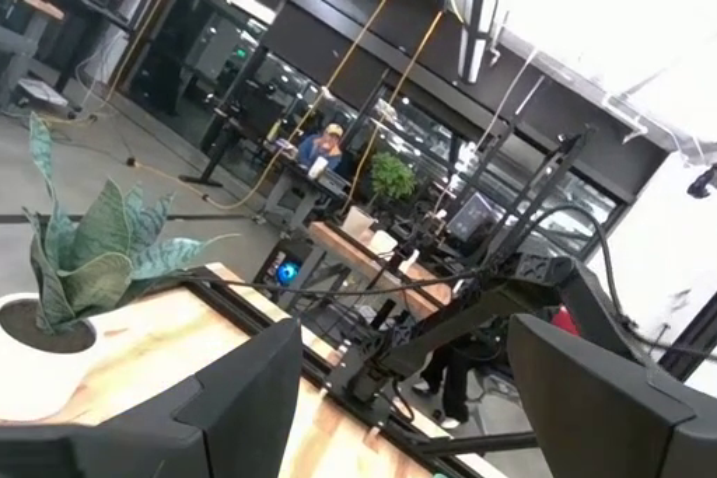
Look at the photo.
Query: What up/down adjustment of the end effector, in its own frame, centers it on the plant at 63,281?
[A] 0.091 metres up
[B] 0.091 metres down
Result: B
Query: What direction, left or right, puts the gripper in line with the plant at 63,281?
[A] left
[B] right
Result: A
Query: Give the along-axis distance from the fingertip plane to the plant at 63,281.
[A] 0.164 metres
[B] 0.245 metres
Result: B
